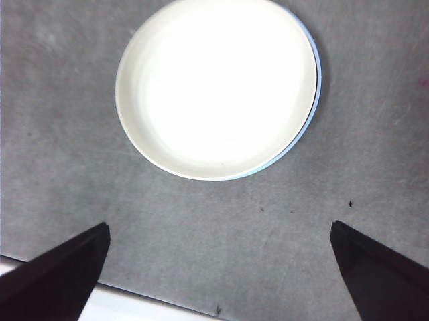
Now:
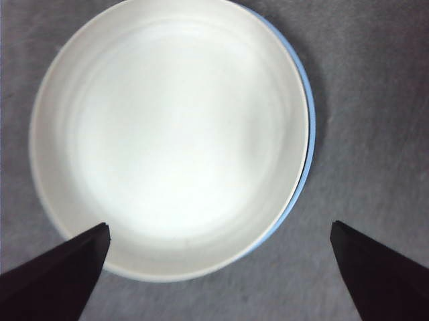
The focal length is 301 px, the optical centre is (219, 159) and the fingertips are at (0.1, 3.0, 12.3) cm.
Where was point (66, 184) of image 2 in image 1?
[135, 118]
